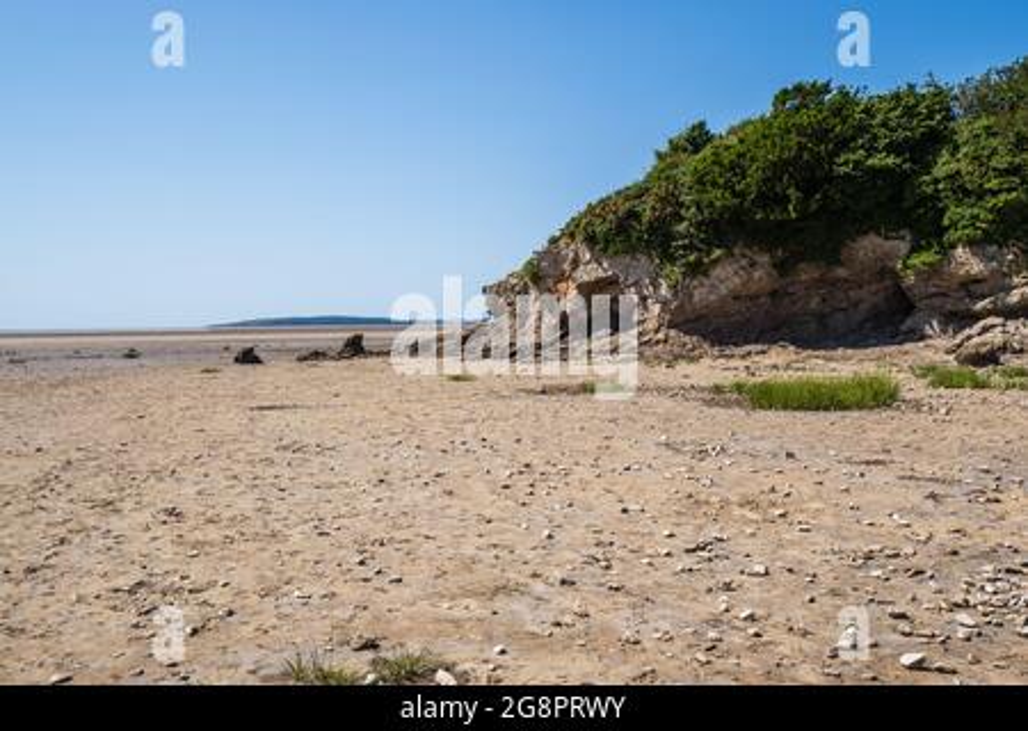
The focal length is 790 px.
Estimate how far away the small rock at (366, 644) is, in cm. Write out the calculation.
Opposite edges: (351, 646), (380, 644)
Real size ≈ 22.7 cm
Size in pixels = sqrt((380 - 351)^2 + (646 - 644)^2) = 29 px
Distance = focal length * real size / size in pixels = 790 * 22.7 / 29 = 618.4 cm
